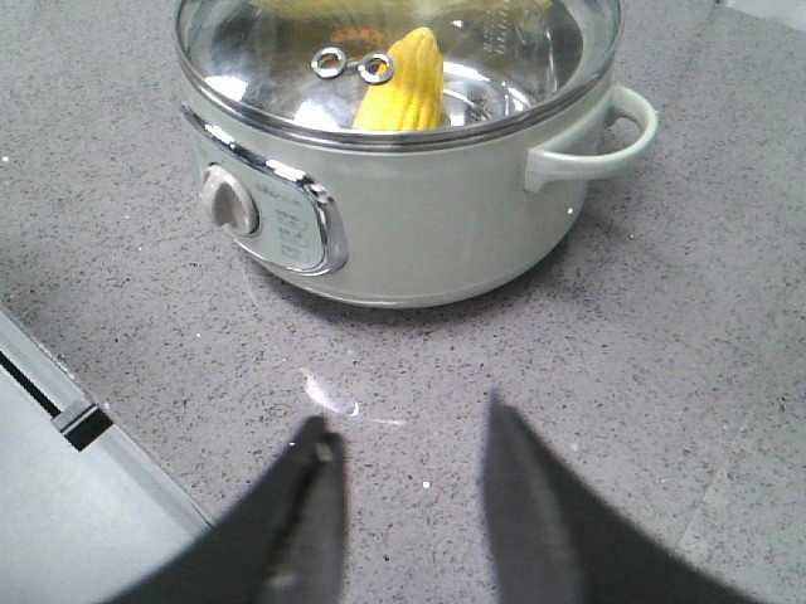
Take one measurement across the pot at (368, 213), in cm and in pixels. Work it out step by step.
Real size ≈ 22.4 cm
Edges: (193, 153), (640, 153)
Size in pixels = 640 - 193 = 447 px
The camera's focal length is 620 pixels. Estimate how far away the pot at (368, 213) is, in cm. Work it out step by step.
Distance from the camera = focal length × real size / size in pixels = 620 × 22.4 / 447 = 31.1 cm
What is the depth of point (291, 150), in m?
0.282
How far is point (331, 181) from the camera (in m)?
0.286
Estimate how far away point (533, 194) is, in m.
0.312
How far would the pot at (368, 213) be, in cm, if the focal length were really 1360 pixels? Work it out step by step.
Distance from the camera = focal length × real size / size in pixels = 1360 × 22.4 / 447 = 68.2 cm
